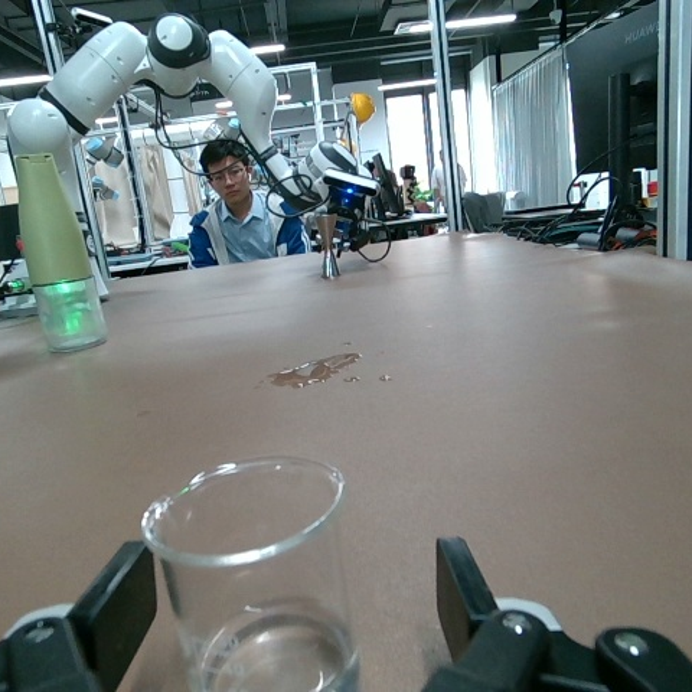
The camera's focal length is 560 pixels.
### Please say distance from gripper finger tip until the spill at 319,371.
30.1 cm

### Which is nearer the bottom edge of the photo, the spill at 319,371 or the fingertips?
the fingertips

